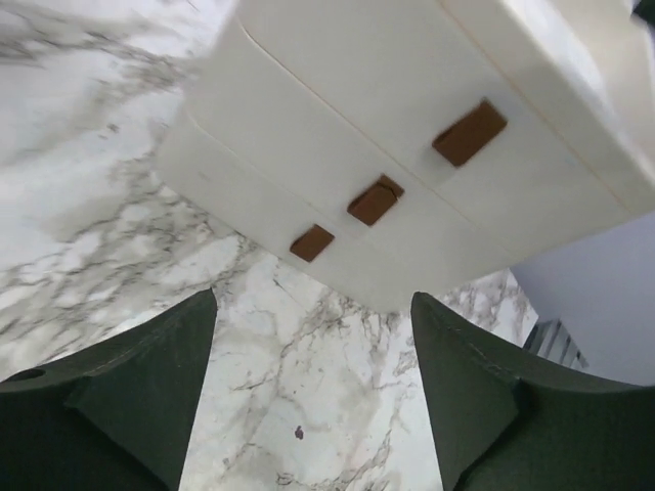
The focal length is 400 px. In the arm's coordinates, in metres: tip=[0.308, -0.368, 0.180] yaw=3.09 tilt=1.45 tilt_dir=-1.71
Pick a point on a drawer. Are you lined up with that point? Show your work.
Drawer: at (401, 71)
Going straight down, the gripper lands at: (169, 385)
Gap right in the image ≈ 0.034 m
Gap up in the image ≈ 0.135 m
Image right, in the arm's axes = (cos(yaw), sin(yaw)) = (cos(3.09), sin(3.09)) = (-0.999, 0.052)
Image up, in the arm's axes = (-sin(yaw), cos(yaw)) = (-0.052, -0.999)
Move = gap right × image right + gap up × image up = 0.034 × (-0.999, 0.052) + 0.135 × (-0.052, -0.999) = (-0.041, -0.133) m
Goal = tip + move = (0.308, -0.368) + (-0.041, -0.133) = (0.267, -0.501) m
Length of the move = √((-0.041)² + (-0.133)²) = 0.139 m
Lined up (within 0.02 m)? 0.139 ≥ 0.02, so no
